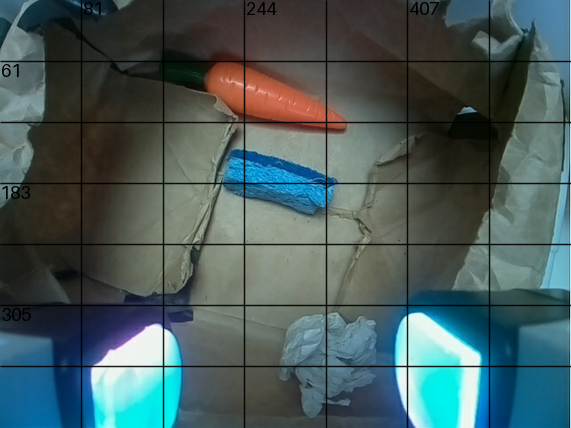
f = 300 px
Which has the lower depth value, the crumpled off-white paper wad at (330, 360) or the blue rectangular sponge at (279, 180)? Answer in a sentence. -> In the depth comparison of the crumpled off-white paper wad at (330, 360) and the blue rectangular sponge at (279, 180), the closer one is the crumpled off-white paper wad.
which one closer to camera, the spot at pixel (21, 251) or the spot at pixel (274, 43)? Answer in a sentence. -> Between the spot at pixel (21, 251) and the spot at pixel (274, 43), the one more in the foreground is the spot at pixel (21, 251).
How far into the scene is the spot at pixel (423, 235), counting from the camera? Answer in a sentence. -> The camera is separated from the spot at pixel (423, 235) by 19.3 centimetres.
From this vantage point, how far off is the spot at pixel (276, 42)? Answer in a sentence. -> Seen from the camera, the spot at pixel (276, 42) lies at a depth of 17.9 centimetres.
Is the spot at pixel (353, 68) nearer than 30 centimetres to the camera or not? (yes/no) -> Yes.
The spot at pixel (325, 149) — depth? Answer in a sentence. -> The z-distance from the camera to the spot at pixel (325, 149) is 20.2 centimetres.
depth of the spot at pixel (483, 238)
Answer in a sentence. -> Along the camera's viewing axis, the spot at pixel (483, 238) is 8.8 centimetres out.
